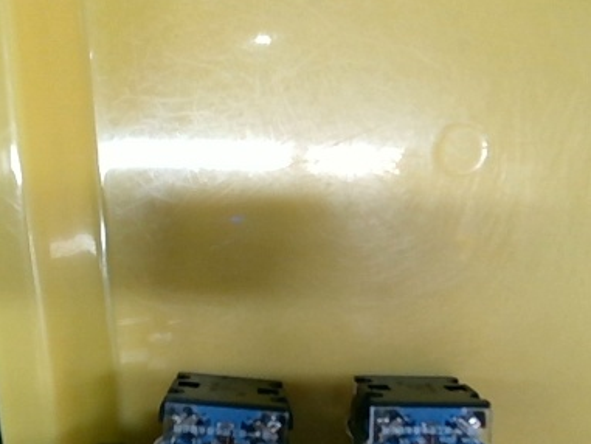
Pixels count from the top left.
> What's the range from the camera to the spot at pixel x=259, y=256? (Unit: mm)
178 mm.
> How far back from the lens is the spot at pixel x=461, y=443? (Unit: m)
0.16 m.
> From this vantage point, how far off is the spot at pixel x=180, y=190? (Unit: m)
0.18 m.
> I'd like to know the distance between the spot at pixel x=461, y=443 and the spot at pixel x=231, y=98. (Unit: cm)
12 cm.
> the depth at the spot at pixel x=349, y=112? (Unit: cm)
18 cm.
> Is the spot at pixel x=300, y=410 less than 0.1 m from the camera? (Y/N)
N.
